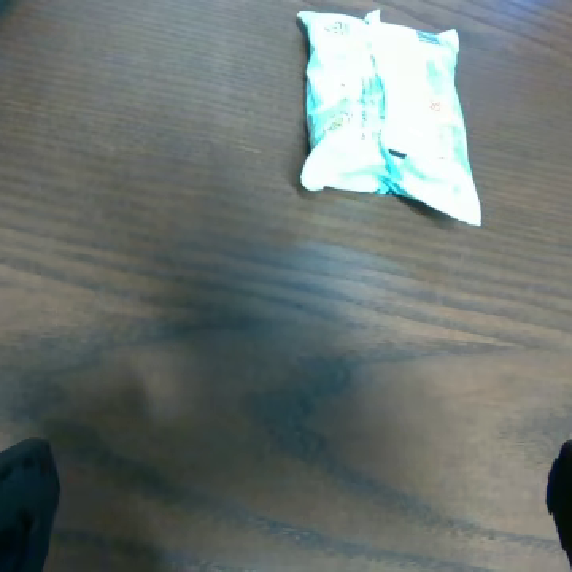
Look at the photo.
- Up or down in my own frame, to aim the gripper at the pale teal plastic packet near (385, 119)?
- It's up in the gripper's frame.
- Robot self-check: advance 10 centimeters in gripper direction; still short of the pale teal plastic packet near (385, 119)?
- Yes
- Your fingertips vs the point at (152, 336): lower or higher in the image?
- In the image, the fingertips appear lower than the point at (152, 336).
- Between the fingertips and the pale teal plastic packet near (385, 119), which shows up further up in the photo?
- In the photo, the pale teal plastic packet near (385, 119) appears further up.
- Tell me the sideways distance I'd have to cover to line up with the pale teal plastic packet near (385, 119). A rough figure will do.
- Roughly 4 centimeters to the right.
